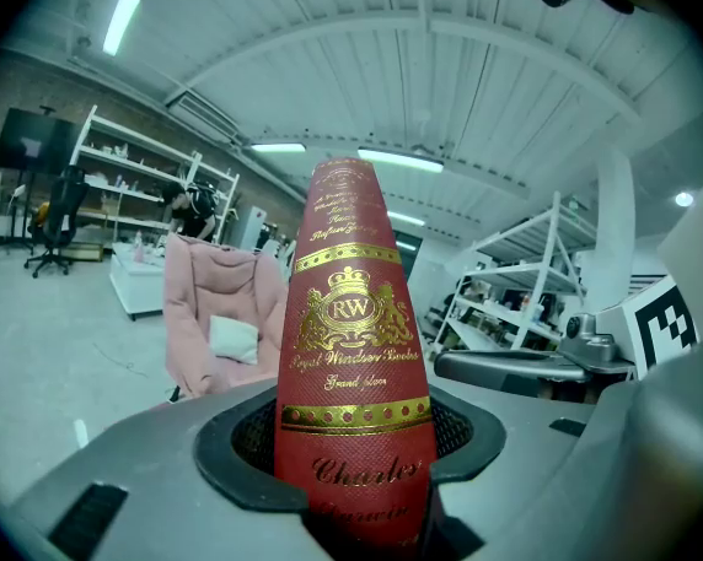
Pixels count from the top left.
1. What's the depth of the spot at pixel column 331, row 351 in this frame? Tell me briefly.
The depth is 0.2 feet.
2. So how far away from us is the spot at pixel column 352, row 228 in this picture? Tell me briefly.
It's 0.3 feet away.
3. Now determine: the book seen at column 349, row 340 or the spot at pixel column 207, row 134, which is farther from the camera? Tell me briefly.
Probably the spot at pixel column 207, row 134.
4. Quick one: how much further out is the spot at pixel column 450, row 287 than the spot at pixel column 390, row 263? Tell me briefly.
My estimate is 17.2 feet.
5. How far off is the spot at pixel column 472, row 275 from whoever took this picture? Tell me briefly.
8.2 feet or so.
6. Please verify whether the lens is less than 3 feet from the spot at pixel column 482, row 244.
No.
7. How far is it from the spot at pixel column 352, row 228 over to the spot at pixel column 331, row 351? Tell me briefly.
Looks like 0.2 feet.
